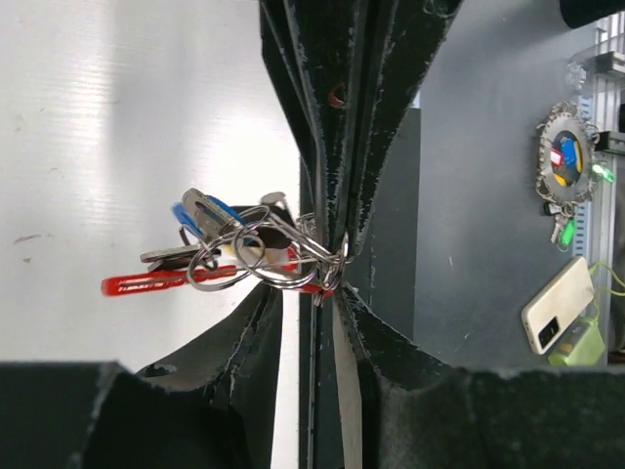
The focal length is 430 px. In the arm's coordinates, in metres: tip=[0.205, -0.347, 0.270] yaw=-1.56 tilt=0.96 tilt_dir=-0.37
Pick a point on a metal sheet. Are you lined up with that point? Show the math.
Metal sheet: at (79, 106)
Where the gripper would land, going straight down: (174, 255)
Error right in the image ≈ -0.074 m
Error up in the image ≈ 0.119 m
Image right, in the arm's axes = (cos(yaw), sin(yaw)) = (cos(-1.56), sin(-1.56)) = (0.011, -1.000)
Image up, in the arm's axes = (-sin(yaw), cos(yaw)) = (1.000, 0.011)
Move = error right · image right + error up · image up = -0.074 · (0.011, -1.000) + 0.119 · (1.000, 0.011) = (0.118, 0.075) m
New position = tip + move = (0.205, -0.347) + (0.118, 0.075) = (0.323, -0.272) m
Length of the move = √(0.118² + 0.075²) = 0.140 m
Lined up (within 0.02 m)? 0.140 ≥ 0.02, so no
